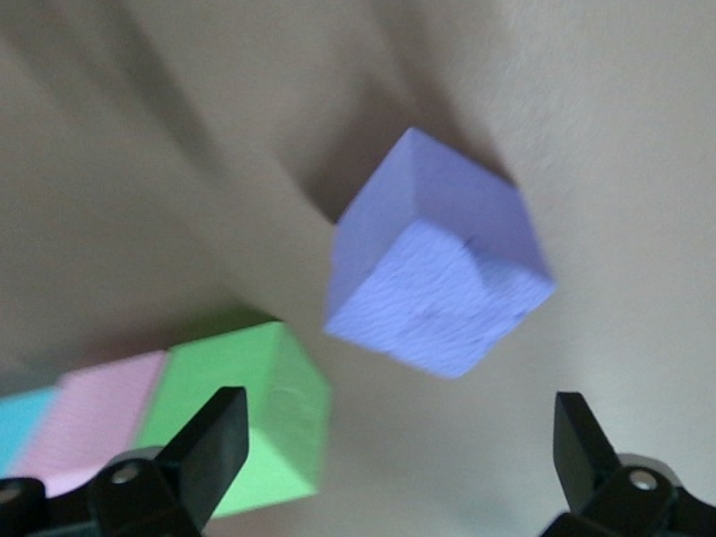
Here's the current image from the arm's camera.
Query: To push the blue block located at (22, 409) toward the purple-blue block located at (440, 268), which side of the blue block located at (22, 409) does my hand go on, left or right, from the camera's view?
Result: Left
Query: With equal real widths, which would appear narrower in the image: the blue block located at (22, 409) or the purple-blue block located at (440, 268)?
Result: The blue block
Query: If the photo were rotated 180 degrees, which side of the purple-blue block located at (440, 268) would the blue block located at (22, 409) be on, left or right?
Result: Right
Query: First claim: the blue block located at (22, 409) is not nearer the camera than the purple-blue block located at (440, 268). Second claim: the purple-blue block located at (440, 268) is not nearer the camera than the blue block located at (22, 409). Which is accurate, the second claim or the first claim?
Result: The first claim
